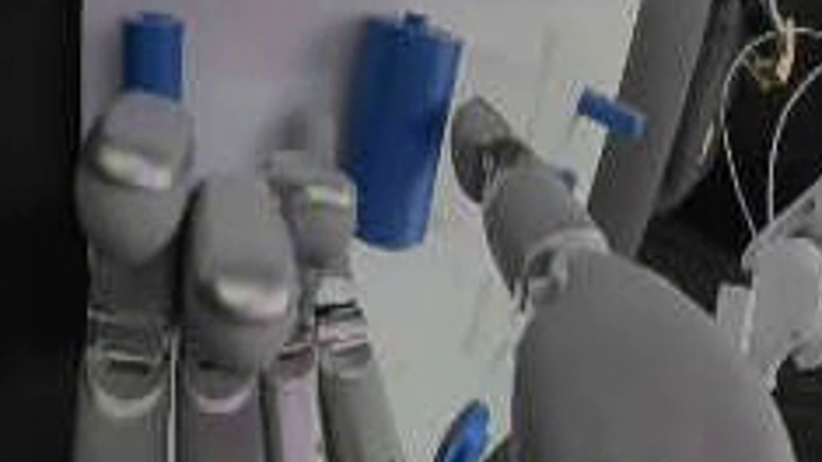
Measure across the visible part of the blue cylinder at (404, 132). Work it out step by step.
Real size ≈ 3.2 cm
Endpoints: (348, 121), (440, 139)
Apparent size = √((440 − 348)² + (139 − 121)²) = 94 px
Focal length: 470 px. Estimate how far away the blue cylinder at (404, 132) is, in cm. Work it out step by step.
Distance from the camera = focal length × real size / apparent size = 470 × 3.2 / 94 = 16.0 cm
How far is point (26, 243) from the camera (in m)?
0.098
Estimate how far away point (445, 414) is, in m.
0.326
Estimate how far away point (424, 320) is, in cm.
25.4
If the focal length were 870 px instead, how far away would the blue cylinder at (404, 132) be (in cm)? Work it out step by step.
Distance from the camera = focal length × real size / apparent size = 870 × 3.2 / 94 = 29.6 cm
